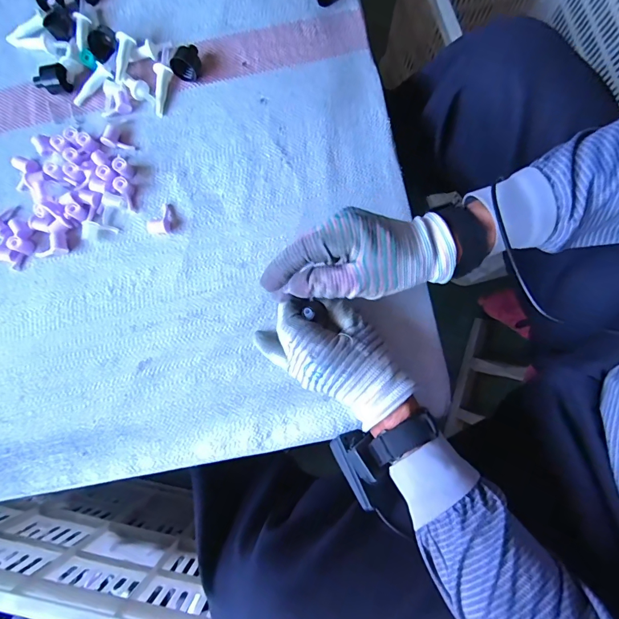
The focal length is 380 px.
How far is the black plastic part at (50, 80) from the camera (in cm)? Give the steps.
Endpoints: (34, 84), (72, 84)
Actual size ≈ 4.6 cm
Size in pixels = 72 - 34 = 38 px
Distance from the camera = focal length × actual size / size in pixels = 380 × 4.6 / 38 = 46.0 cm
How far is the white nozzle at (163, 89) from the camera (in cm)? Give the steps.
Endpoints: (158, 62), (161, 117)
Actual size ≈ 6.6 cm
Size in pixels = √((161 - 158)² + (117 - 62)²) = 55 px
Distance from the camera = focal length × actual size / size in pixels = 380 × 6.6 / 55 = 45.6 cm
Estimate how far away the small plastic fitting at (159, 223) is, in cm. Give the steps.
Endpoints: (165, 204), (165, 234)
Actual size ≈ 3.4 cm
Size in pixels = 234 - 204 = 30 px
Distance from the camera = focal length × actual size / size in pixels = 380 × 3.4 / 30 = 43.1 cm
